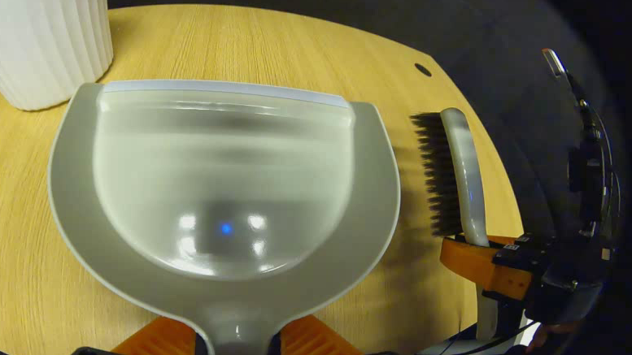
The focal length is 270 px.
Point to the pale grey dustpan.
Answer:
(223, 185)

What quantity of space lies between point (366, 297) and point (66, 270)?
24.0 centimetres

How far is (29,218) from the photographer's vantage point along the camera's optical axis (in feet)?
0.36

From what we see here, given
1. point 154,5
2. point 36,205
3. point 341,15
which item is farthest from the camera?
point 341,15

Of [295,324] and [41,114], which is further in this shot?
[41,114]

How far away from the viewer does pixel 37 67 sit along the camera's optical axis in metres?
0.11

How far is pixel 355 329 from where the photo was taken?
0.18 metres

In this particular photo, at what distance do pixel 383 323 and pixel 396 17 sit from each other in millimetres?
588

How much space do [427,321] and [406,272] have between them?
70mm

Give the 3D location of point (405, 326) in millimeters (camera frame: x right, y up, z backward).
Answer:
(97, -150, -197)

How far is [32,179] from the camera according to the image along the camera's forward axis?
0.404ft

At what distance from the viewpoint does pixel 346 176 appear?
0.18m

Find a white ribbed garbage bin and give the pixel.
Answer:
(39, 30)

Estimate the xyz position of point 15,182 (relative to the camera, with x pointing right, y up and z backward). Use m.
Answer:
(-0.259, 0.000, -0.112)

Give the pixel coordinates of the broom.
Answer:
(451, 172)

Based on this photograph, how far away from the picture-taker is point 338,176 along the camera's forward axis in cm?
18.1

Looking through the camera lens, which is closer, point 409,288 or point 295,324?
point 295,324

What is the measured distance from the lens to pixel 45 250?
0.351 ft

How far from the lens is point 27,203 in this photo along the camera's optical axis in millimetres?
113

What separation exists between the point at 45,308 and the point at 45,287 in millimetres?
21
